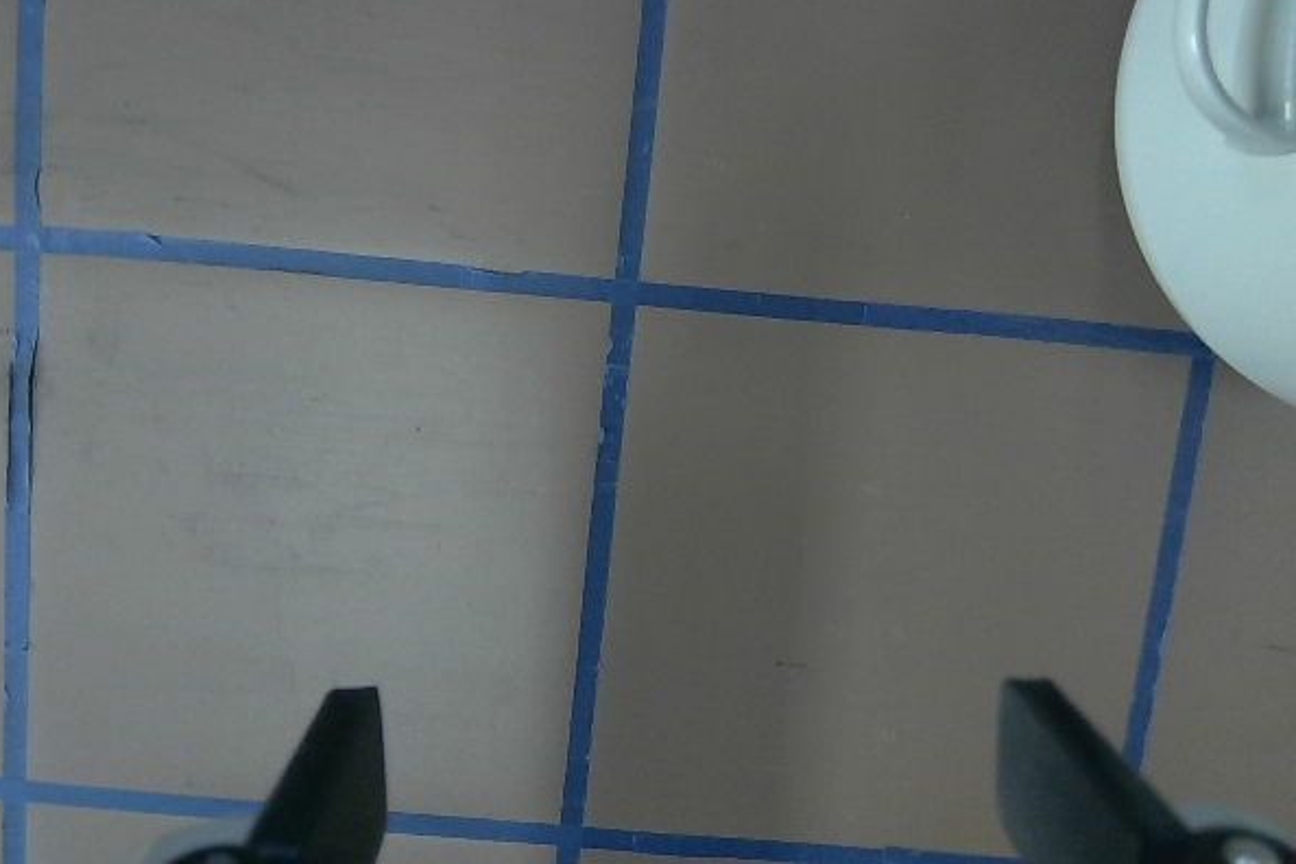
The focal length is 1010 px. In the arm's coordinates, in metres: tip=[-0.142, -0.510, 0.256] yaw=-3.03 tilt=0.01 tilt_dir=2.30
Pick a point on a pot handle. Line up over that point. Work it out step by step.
Pot handle: at (1196, 31)
Going straight down, the gripper lands at: (630, 412)
Offset right in the image: about 0.153 m
Offset up in the image: about 0.129 m
Image right, in the arm's axes = (cos(yaw), sin(yaw)) = (cos(-3.03), sin(-3.03)) = (-0.994, -0.111)
Image up, in the arm's axes = (-sin(yaw), cos(yaw)) = (0.111, -0.994)
Move = offset right * image right + offset up * image up = 0.153 * (-0.994, -0.111) + 0.129 * (0.111, -0.994) = (-0.138, -0.145) m
New position = tip + move = (-0.142, -0.510) + (-0.138, -0.145) = (-0.280, -0.655) m
Length of the move = sqrt((-0.138)^2 + (-0.145)^2) = 0.200 m
Lined up before the move (within 0.02 m)? 0.200 >= 0.02, so no
